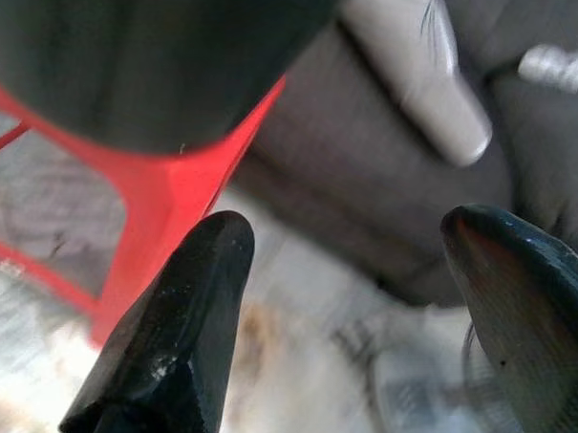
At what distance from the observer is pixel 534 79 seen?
3.083ft

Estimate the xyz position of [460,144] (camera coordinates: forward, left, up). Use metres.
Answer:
(0.618, -0.274, 0.115)

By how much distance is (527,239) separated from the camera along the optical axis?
0.243ft

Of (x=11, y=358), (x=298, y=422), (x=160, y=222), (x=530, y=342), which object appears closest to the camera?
(x=530, y=342)

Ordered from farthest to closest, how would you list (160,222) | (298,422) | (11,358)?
(298,422) > (11,358) > (160,222)

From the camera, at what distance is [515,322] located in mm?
76

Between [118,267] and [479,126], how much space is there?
0.575 m

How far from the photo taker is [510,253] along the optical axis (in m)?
0.075

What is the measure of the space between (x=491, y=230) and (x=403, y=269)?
84.4cm

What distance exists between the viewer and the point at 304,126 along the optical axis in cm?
62.9

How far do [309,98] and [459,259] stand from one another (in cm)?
54.3

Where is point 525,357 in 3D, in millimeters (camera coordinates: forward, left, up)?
(73, -44, -26)

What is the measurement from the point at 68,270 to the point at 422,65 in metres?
0.657

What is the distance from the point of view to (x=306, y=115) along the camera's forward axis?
615 millimetres

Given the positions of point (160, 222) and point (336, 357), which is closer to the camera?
point (160, 222)

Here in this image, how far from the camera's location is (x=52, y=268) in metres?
0.633

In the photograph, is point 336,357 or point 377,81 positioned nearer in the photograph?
point 377,81

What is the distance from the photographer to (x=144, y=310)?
6.2 centimetres

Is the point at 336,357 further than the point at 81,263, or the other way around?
the point at 336,357

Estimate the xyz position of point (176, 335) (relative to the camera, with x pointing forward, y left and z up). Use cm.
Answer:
(5.7, 1.6, -1.7)

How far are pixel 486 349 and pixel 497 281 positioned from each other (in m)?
0.019

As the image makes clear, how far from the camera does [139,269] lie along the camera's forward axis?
437mm

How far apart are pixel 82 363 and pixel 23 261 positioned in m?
0.197
